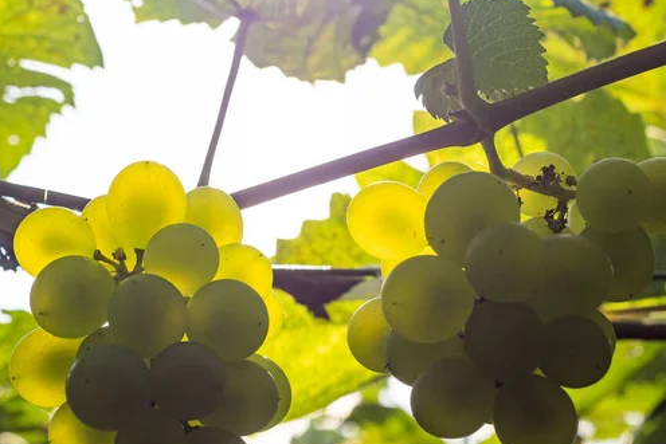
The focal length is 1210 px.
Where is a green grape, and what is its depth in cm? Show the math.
Position in the image: (427, 298)
Opposite edges: (382, 305), (473, 293)
Apparent size = sqrt((473 - 382)**2 + (305 - 293)**2) = 92 px
Actual size ~ 2.0 cm
Distance from the camera = focal length * actual size / apparent size = 1210 * 2.0 / 92 = 26.3 cm
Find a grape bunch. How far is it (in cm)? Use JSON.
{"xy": [144, 345], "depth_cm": 26.1}
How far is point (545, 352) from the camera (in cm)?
26.7
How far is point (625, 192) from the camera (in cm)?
27.7
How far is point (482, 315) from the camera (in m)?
0.26
